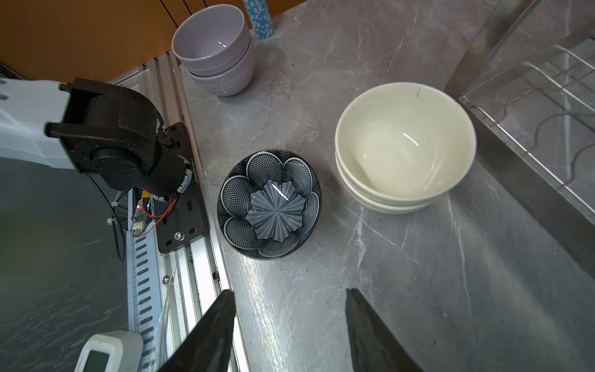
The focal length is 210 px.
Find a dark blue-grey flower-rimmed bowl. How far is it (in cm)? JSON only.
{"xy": [269, 199], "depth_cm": 26.8}
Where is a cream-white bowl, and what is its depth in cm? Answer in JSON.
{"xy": [406, 133], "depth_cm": 23.5}
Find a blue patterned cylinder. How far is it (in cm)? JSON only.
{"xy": [259, 12], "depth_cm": 37.6}
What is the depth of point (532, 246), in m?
0.213
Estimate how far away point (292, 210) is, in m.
0.257
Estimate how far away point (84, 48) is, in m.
0.401
